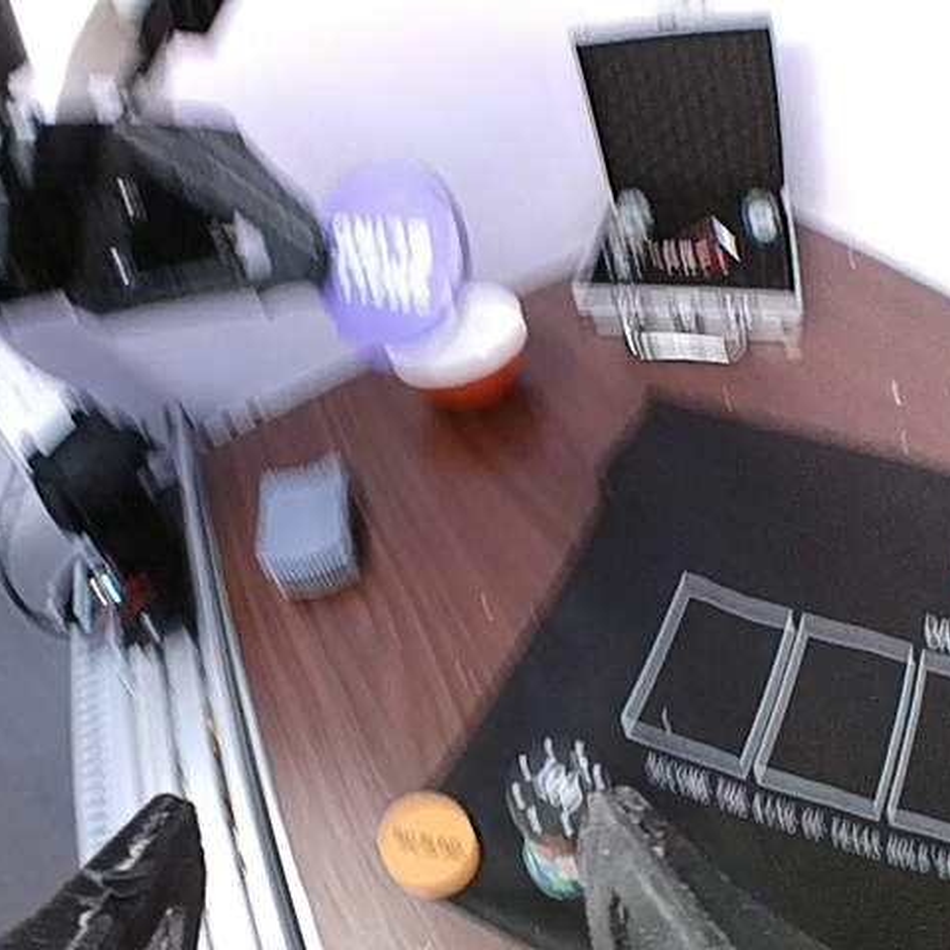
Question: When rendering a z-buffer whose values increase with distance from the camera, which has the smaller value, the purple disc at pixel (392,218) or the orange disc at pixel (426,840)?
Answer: the purple disc

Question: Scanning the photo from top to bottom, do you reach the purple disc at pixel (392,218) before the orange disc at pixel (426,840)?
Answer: yes

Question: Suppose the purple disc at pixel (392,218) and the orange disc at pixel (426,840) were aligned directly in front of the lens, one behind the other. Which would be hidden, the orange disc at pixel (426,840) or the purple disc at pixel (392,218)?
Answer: the orange disc

